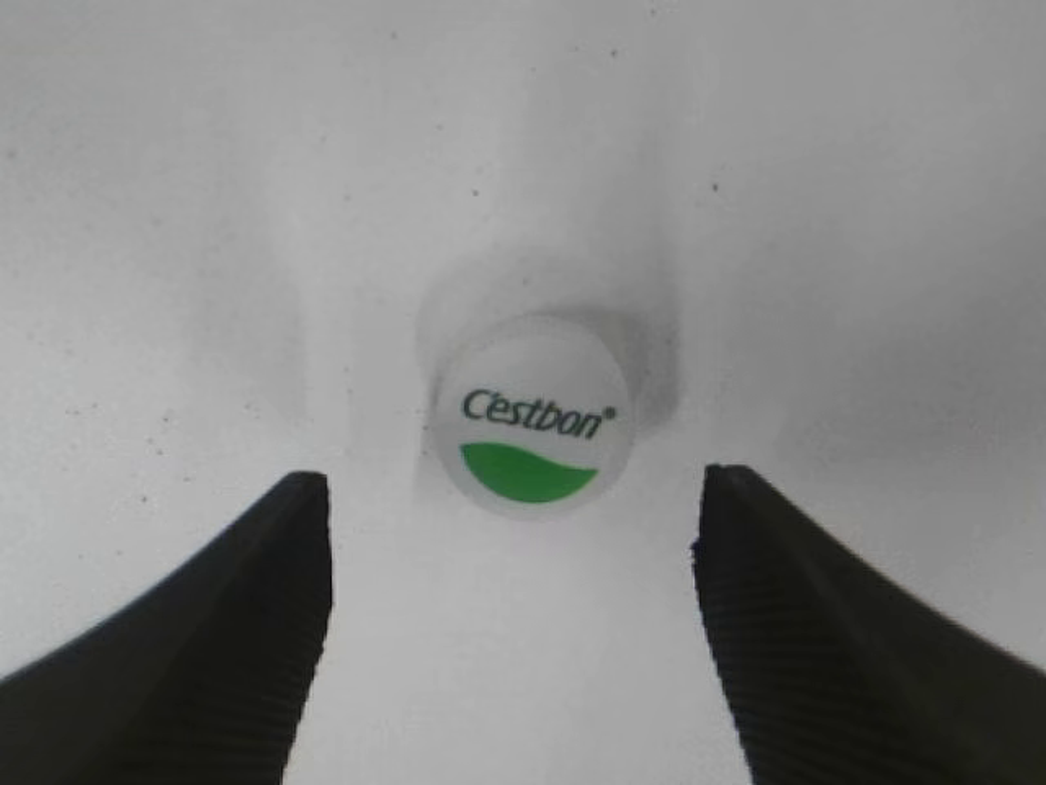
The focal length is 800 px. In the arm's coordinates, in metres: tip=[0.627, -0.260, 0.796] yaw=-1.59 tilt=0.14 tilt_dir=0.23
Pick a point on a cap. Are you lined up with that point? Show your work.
Cap: pixel (525, 412)
Where the gripper would land: (519, 530)
Offset right in the image ≈ 0.001 m
Offset up in the image ≈ 0.019 m
Image right, in the arm's axes = (cos(yaw), sin(yaw)) = (cos(-1.59), sin(-1.59)) = (-0.019, -1.000)
Image up, in the arm's axes = (-sin(yaw), cos(yaw)) = (1.000, -0.019)
Move = offset right × image right + offset up × image up = 0.001 × (-0.019, -1.000) + 0.019 × (1.000, -0.019) = (0.019, -0.001) m
New position = tip + move = (0.627, -0.260) + (0.019, -0.001) = (0.646, -0.261) m
Length of the move = √(0.019² + (-0.001)²) = 0.019 m
Lined up (within 0.02 m)? 0.019 < 0.02, so yes
